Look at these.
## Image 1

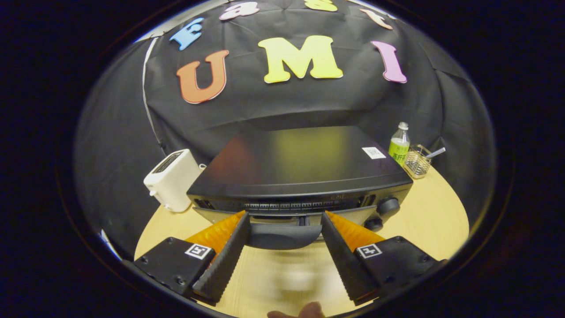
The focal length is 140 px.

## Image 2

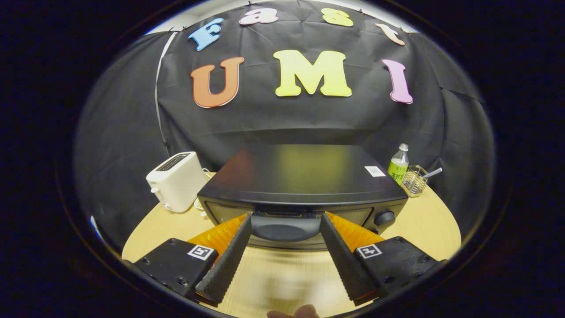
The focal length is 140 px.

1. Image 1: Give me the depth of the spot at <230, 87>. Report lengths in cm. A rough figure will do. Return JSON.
{"result_cm": 52}
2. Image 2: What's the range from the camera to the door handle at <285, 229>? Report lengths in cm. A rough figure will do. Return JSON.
{"result_cm": 13}
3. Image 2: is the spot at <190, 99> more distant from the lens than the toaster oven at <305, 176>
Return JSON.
{"result": true}
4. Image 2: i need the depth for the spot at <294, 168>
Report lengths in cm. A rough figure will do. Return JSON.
{"result_cm": 24}
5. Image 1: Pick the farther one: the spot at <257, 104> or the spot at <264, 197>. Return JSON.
{"result": "spot at <257, 104>"}
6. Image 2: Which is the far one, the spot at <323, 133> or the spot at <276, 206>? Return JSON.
{"result": "spot at <323, 133>"}
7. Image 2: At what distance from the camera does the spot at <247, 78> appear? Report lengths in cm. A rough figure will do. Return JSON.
{"result_cm": 54}
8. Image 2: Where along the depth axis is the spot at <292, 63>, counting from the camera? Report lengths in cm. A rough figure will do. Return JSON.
{"result_cm": 51}
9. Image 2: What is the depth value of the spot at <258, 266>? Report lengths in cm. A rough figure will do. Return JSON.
{"result_cm": 22}
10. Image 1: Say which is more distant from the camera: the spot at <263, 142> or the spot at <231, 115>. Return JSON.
{"result": "spot at <231, 115>"}
